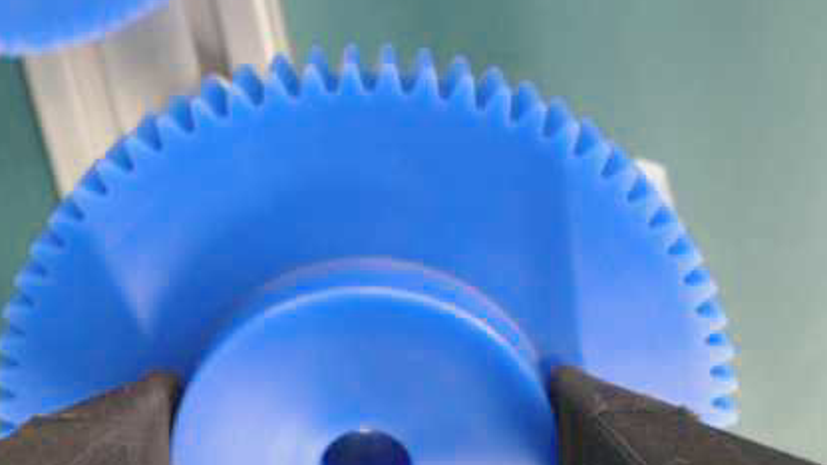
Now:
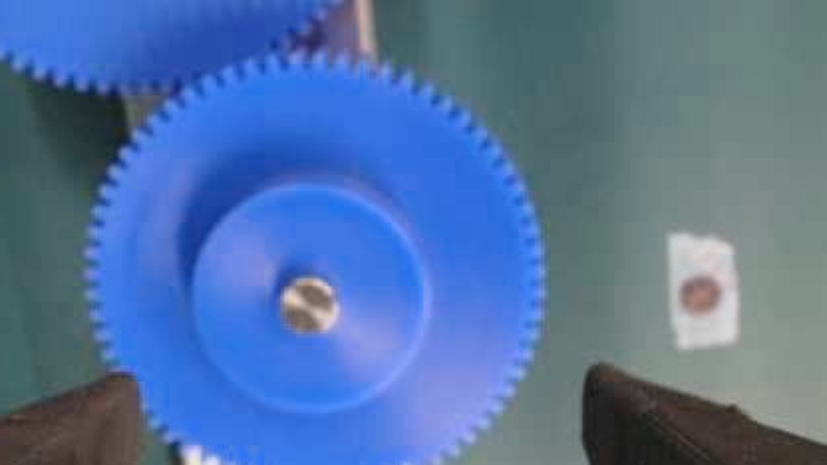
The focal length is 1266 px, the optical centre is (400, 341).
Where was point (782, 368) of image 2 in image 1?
[729, 289]
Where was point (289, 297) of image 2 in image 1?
moved
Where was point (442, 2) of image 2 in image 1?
out of view
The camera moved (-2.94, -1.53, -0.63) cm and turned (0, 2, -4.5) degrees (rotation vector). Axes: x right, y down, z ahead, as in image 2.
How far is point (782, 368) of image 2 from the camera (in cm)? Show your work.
Match in image 1: (729, 289)
Lens distortion: small
With the camera's turn undone = (729, 289) rotated by (0, -2, 4.5) degrees = (685, 313)
Shift in x = 685 - 782 = -97 px
Pixels from centre = 685 - 400 = 285 px
Depth = (focal length * move right - pixels from centre * move ahead) / shift = (1266 * (-2.94) - 285 * (-0.63)) / (-97) = (-3722.04 - (-179.55)) / (-97) = -3542.49 / (-97) = 36.5 cm
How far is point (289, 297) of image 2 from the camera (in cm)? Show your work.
Match in image 1: it moved, so can't triangulate
Depth ~ 24.8 cm
